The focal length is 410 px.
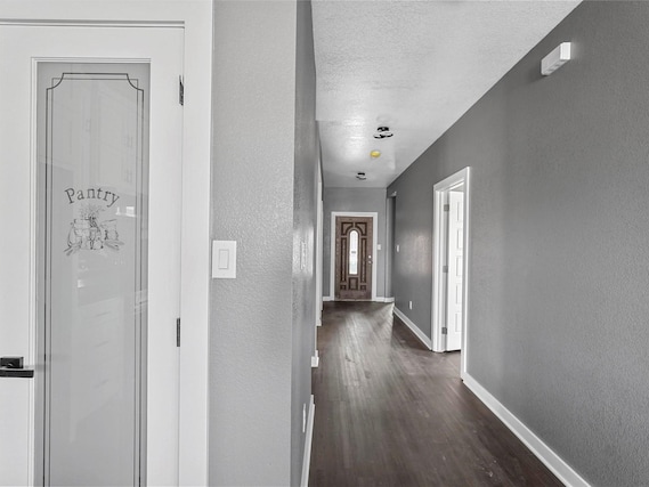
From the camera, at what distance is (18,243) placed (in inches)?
54.8

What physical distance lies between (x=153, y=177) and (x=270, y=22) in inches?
25.1

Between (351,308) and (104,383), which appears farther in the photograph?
(351,308)

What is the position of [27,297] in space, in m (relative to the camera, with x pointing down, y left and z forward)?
(0.18, 0.99, 1.39)

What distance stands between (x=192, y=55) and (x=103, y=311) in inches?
35.3

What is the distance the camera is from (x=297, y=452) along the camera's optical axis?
66.7 inches

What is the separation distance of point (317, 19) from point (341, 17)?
13cm

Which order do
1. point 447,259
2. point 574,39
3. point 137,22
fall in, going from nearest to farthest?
point 137,22, point 574,39, point 447,259

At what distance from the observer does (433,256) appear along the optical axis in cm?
507

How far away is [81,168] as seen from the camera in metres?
1.40

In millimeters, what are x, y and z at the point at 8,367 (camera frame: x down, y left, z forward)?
(414, 1051, 1386)

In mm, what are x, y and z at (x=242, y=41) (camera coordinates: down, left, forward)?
(-659, 268, 1354)

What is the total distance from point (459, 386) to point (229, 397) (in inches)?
117

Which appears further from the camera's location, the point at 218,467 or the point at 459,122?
the point at 459,122

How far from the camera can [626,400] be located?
180 centimetres

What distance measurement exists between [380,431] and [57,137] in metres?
2.51

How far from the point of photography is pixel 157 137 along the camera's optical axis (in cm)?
137

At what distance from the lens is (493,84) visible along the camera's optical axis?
10.6ft

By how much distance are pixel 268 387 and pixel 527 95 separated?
249cm

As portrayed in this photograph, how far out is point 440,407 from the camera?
3257 mm

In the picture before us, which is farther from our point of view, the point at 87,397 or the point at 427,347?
the point at 427,347

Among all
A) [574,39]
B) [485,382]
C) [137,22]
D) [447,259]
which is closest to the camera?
[137,22]

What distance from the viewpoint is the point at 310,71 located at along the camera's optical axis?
2.34m
